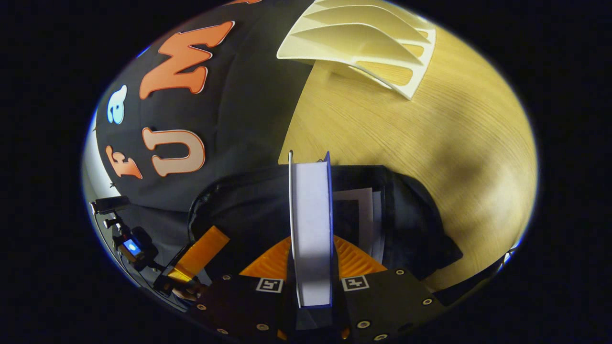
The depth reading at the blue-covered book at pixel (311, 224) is 11 cm.
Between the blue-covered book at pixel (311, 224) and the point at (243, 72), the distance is 53 cm.
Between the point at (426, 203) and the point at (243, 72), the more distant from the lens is the point at (243, 72).
